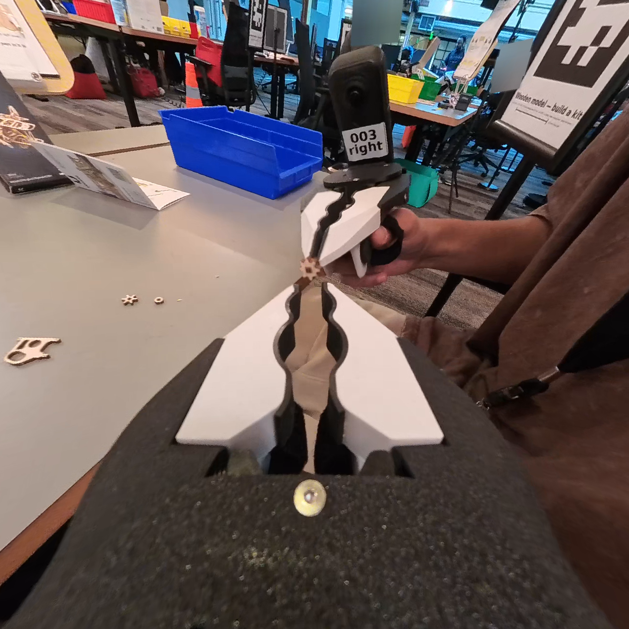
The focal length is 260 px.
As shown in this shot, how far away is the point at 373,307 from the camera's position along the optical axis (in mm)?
431

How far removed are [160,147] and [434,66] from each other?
4.84m

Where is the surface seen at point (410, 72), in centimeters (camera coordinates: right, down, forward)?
(79.8, -201.8, 219.8)

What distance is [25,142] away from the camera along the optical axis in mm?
423

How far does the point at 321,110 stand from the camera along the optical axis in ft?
6.26

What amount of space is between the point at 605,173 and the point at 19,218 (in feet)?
2.27

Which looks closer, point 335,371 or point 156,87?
point 335,371

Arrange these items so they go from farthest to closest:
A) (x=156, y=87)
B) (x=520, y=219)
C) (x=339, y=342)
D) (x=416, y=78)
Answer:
(x=156, y=87) > (x=416, y=78) > (x=520, y=219) > (x=339, y=342)

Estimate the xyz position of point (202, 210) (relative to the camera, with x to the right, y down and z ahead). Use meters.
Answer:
(-0.204, -0.189, 0.482)

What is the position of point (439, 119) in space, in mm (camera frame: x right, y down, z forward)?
(662, -1030, 1394)

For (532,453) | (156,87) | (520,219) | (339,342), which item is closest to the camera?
(339,342)

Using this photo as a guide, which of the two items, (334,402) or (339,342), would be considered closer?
(334,402)

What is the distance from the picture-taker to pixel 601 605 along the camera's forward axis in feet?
0.41

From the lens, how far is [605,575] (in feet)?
0.41

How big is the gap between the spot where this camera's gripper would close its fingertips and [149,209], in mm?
448

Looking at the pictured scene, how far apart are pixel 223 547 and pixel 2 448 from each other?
0.26 meters

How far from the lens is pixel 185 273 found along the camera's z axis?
352 mm

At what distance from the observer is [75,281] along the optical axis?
31.1 centimetres

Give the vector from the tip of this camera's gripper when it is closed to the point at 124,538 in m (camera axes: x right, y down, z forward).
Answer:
(-0.032, 0.053, -0.108)

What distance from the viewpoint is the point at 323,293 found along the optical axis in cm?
13.8

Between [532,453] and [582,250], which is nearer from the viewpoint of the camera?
[532,453]

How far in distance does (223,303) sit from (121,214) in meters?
0.27

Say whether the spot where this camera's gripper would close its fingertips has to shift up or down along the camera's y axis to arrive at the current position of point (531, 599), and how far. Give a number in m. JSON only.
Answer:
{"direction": "down", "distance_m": 0.056}

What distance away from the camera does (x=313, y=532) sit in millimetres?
45

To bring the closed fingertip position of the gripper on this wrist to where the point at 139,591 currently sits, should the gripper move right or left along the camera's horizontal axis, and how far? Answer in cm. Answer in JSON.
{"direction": "left", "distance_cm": 2.6}

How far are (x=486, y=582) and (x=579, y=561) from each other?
0.17 meters

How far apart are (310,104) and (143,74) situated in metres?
3.26
